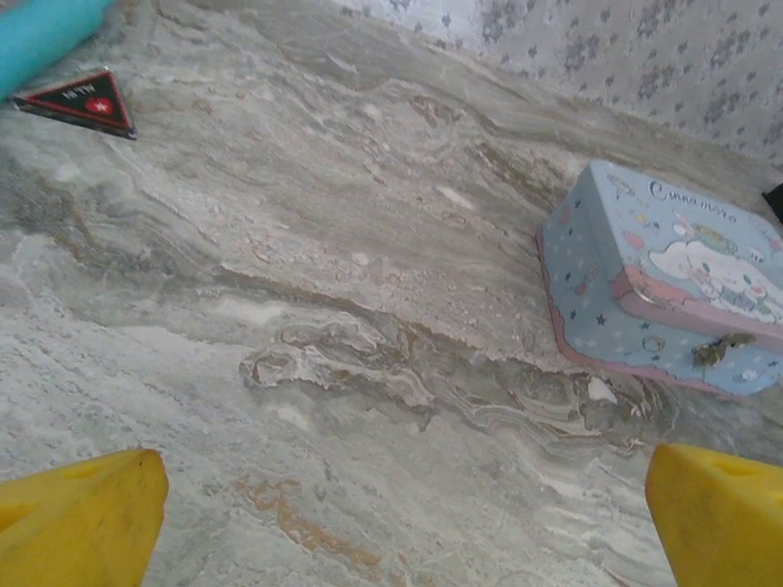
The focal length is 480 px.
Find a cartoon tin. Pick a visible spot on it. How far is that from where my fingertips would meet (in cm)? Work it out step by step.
Where the fingertips would meet: at (404, 474), depth: about 9.3 cm
Cartoon tin: at (667, 281), depth: about 28.2 cm
Forward = object depth - fingertip depth = 28.2 - 9.3 = 18.9 cm
Right of the fingertips: about 15.8 cm
Down from the fingertips: about -4.2 cm
Straight-line distance = sqrt(forward^2 + right^2 + down^2) = sqrt(18.9^2 + 15.8^2 + (-4.2)^2) = 25.0 cm
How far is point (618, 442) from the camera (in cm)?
29.6
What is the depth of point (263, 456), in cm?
22.1
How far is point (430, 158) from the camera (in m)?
0.404
